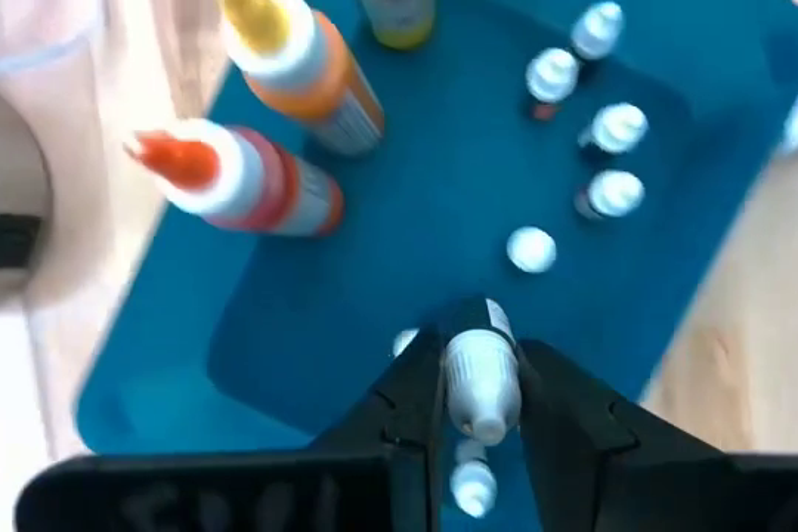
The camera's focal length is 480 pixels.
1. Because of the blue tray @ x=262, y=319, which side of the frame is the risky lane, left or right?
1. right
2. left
2. left
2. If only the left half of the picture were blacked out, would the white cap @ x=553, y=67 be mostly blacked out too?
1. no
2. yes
1. no
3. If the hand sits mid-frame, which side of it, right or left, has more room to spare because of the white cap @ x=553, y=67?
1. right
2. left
2. left
